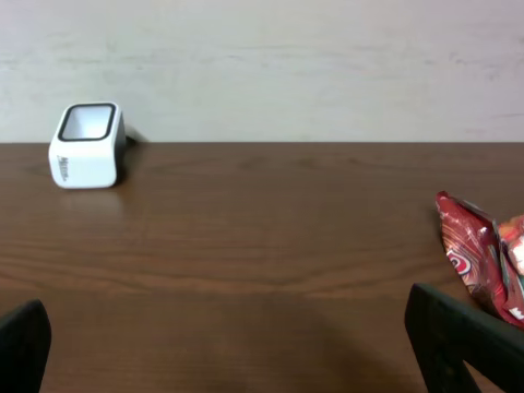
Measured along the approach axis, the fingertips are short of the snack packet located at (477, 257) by 20.5 cm.
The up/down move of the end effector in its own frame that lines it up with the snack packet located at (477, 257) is 11.8 cm down.
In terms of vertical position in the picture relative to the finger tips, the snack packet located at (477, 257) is further up.
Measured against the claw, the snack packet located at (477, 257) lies right.
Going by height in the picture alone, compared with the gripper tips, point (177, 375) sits lower.
